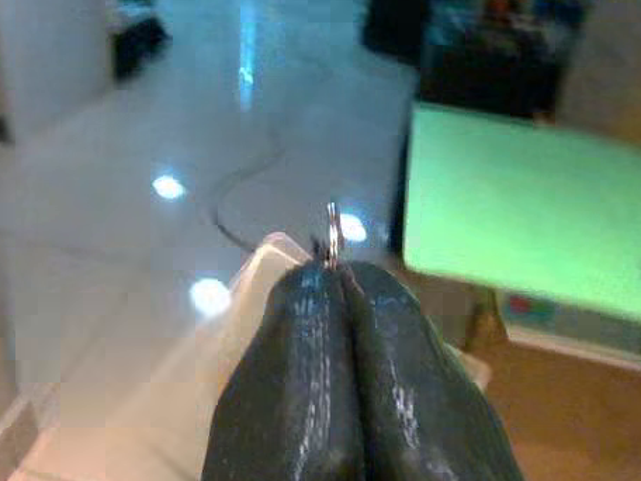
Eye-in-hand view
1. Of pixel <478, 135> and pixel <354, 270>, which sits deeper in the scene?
pixel <478, 135>
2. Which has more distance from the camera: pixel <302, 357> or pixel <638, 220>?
pixel <638, 220>
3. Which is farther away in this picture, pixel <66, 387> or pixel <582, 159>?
pixel <66, 387>
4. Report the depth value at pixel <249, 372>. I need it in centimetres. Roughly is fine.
7
